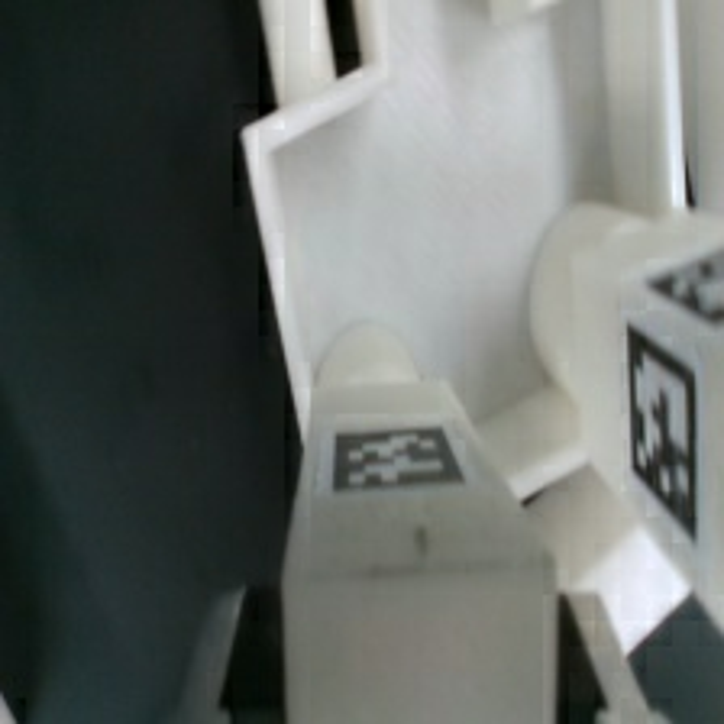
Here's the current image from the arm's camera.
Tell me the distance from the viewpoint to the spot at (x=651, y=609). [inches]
around 5.8 inches

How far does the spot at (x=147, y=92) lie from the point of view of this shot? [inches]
around 5.4 inches

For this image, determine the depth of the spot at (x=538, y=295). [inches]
around 6.1 inches

